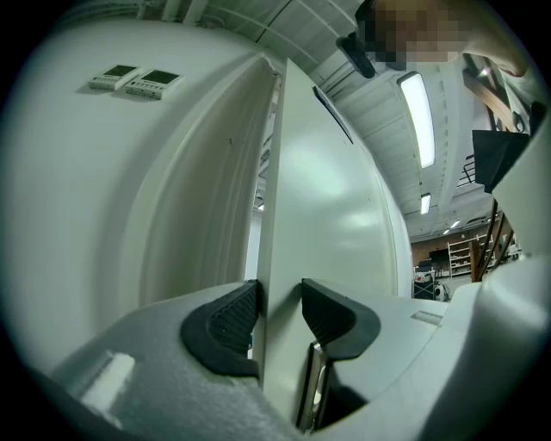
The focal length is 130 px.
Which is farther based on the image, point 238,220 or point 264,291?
point 238,220

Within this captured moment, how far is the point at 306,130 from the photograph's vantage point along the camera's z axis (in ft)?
0.514

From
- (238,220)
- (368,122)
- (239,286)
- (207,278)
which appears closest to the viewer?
(239,286)

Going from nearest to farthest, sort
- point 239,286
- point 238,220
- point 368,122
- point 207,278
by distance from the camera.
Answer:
point 239,286 < point 207,278 < point 238,220 < point 368,122

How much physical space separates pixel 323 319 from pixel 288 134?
17.2cm

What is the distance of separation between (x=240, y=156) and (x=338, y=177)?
0.151m

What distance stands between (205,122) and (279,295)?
23.1cm

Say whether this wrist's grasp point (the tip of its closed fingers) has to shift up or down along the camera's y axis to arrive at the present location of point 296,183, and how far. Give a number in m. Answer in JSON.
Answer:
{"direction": "up", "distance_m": 0.088}

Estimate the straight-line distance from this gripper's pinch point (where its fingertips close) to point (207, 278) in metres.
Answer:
0.077

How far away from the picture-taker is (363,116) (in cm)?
92.5

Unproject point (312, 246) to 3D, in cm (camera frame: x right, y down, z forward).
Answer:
(3.3, 2.7, 11.8)

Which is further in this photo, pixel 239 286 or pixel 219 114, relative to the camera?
pixel 219 114

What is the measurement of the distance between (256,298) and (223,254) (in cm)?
6.1

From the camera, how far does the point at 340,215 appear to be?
0.521 feet

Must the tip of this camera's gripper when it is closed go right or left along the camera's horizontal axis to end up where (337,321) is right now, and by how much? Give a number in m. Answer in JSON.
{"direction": "right", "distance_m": 0.025}

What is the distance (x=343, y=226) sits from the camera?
0.160 m

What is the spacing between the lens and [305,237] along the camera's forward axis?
11.5 centimetres

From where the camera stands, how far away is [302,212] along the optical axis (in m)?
0.119

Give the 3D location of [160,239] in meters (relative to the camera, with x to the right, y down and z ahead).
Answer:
(-0.108, 0.020, 0.096)

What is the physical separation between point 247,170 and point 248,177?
0.012 m

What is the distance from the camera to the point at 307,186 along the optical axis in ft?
0.427

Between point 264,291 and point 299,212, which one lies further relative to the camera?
point 299,212

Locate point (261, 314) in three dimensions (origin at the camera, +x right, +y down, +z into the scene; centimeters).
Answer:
(-1.2, 7.3, 8.4)

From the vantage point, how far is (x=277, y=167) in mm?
114

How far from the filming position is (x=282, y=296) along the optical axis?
94mm

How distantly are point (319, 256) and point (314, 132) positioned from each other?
0.178 metres

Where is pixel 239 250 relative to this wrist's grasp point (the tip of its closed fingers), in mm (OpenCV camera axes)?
(-48, -19, 24)
